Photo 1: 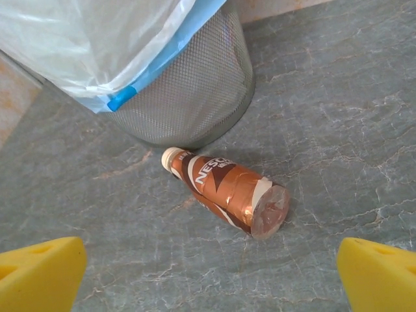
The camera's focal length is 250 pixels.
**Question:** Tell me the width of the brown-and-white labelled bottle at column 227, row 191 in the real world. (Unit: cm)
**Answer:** 5.0 cm

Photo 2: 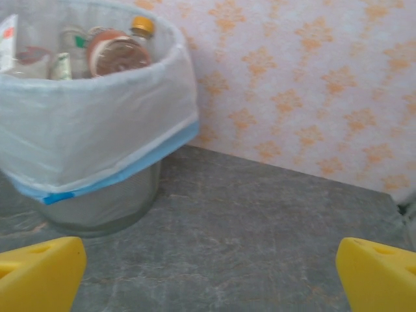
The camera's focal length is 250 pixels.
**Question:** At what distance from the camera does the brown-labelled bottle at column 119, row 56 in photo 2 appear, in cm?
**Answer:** 24.0 cm

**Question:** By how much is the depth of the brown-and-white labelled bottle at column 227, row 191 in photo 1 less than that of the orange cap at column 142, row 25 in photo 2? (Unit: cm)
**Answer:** 12.9 cm

